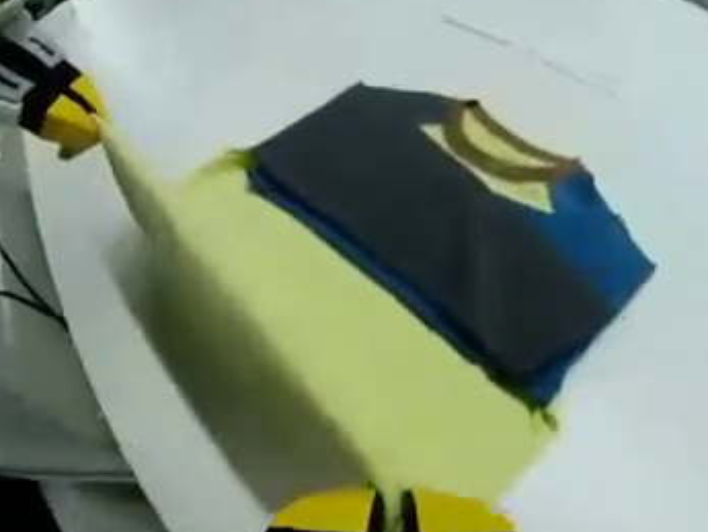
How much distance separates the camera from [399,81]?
17.46 inches

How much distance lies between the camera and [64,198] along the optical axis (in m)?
0.417

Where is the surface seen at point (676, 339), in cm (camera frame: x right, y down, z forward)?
(22.6, 5.0, 24.2)

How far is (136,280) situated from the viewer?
0.330 metres

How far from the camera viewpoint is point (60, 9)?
0.931m

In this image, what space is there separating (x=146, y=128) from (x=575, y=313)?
0.485m

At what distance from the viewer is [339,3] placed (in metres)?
0.606

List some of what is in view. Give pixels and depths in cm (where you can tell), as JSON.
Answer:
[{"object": "yellow sheet", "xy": [300, 344]}, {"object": "garment", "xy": [442, 220], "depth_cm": 31.5}]

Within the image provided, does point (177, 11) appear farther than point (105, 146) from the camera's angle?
Yes

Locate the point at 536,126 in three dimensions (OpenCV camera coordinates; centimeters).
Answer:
(17.4, -13.7, 38.0)

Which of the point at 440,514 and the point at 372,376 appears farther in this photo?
the point at 372,376

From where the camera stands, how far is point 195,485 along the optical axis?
23.3 centimetres

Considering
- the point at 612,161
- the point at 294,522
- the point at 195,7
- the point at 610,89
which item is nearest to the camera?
the point at 294,522

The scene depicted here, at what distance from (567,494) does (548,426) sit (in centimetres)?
4.3

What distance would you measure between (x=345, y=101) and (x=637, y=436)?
387mm

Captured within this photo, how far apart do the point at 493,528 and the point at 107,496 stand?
282 millimetres

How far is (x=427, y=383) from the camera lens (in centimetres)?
25.1

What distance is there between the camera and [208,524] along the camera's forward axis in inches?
8.59
